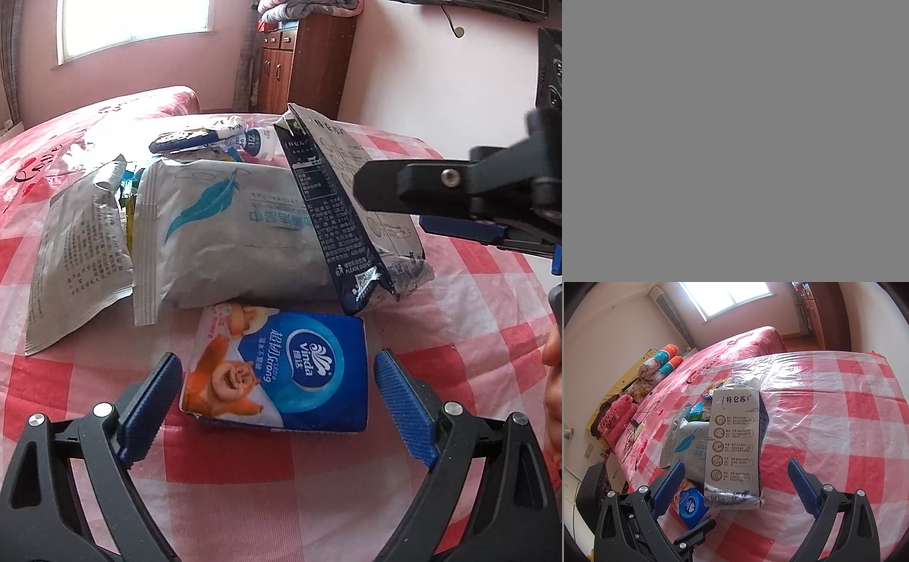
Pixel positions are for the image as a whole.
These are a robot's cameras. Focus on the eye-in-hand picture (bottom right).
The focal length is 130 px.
For the silver milk carton at (734, 452), the width is 5.4 cm.
The picture puts the silver milk carton at (734, 452) at a depth of 12.7 cm.
